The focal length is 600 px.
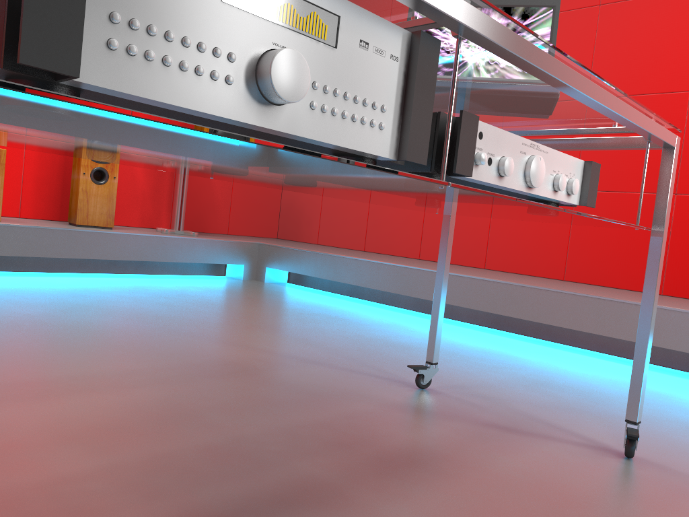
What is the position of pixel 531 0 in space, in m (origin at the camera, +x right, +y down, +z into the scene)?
(0.42, -0.58, 1.34)

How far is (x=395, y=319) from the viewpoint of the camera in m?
2.87

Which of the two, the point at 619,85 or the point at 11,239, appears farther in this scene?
the point at 619,85

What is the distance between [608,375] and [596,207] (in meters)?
1.36

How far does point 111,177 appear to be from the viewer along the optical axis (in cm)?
341

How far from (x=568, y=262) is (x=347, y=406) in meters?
2.27

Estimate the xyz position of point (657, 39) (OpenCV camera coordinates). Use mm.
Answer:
(1578, -1103, 3006)

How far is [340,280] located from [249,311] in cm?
86

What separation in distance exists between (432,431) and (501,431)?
0.17 m

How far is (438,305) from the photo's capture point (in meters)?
1.61

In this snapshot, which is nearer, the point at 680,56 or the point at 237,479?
the point at 237,479

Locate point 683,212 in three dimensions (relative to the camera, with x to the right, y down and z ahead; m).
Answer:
(1.64, -0.22, 2.90)

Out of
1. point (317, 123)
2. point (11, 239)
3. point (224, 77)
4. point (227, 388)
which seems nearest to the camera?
point (224, 77)

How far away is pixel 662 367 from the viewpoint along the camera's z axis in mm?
2369

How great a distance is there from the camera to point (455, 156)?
0.73 meters

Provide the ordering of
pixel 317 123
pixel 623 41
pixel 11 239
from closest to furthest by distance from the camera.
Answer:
pixel 317 123, pixel 11 239, pixel 623 41

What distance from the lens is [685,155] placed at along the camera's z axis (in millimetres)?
2900

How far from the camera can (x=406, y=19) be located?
0.75 meters

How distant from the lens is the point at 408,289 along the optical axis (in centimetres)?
304

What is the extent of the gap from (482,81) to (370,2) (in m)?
0.36

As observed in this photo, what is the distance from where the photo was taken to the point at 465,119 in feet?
2.39

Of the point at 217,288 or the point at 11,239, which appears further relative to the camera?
the point at 217,288

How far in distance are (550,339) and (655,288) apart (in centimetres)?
154
